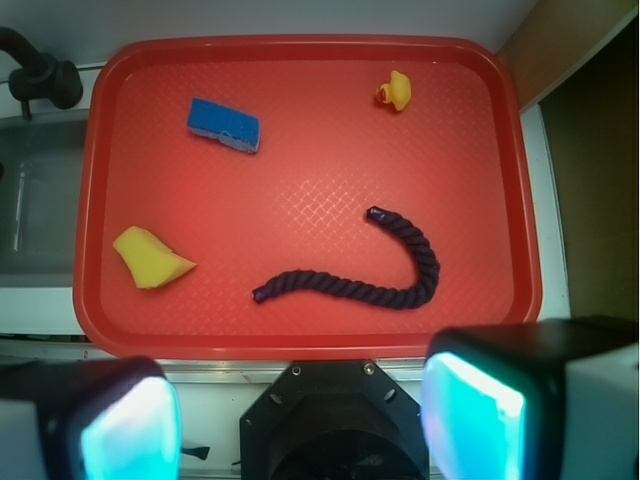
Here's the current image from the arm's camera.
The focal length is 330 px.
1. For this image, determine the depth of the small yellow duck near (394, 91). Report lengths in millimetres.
Around 293 mm.
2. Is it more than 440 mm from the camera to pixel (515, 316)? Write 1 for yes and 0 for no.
0
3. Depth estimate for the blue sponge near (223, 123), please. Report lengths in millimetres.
Around 284 mm.
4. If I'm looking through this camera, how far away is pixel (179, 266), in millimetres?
Around 263 mm.
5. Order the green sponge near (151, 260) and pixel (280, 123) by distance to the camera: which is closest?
The green sponge near (151, 260).
